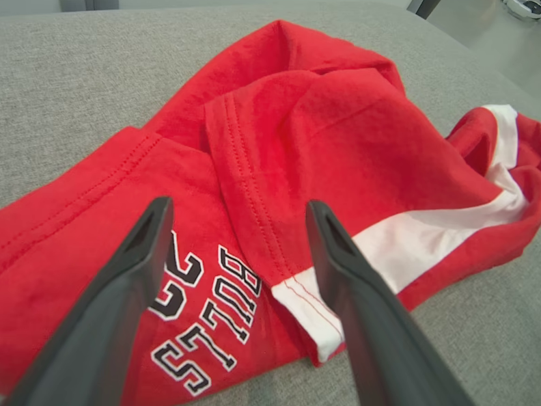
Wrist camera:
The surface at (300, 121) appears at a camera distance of 167 mm.
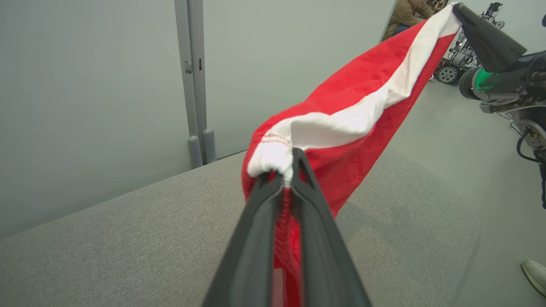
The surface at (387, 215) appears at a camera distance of 452 mm.
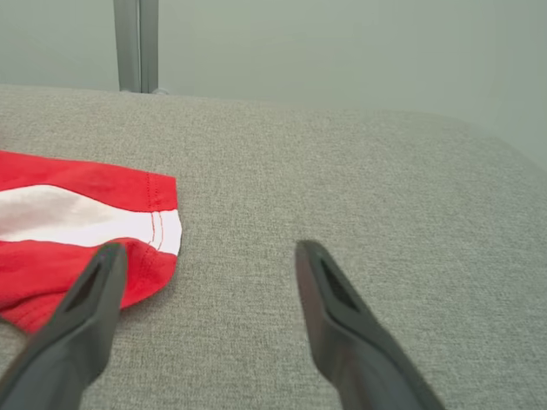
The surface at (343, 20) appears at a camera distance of 708 mm.
